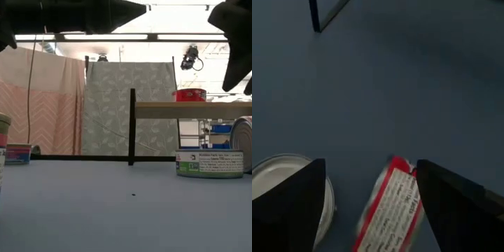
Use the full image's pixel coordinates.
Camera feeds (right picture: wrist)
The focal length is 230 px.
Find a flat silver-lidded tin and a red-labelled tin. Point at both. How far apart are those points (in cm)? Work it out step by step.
Flat silver-lidded tin: pixel (271, 177), depth ≈ 19.9 cm
Red-labelled tin: pixel (390, 205), depth ≈ 13.6 cm
Difference across the image ≈ 9.3 cm
Depth difference = 19.9 − 13.6 = 6.3 cm
Total distance = √(difference across the image² + depth difference²) = √(9.3² + 6.3²) = 11.2 cm
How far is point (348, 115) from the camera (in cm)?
26.9
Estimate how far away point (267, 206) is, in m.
0.061
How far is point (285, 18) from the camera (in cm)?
34.0
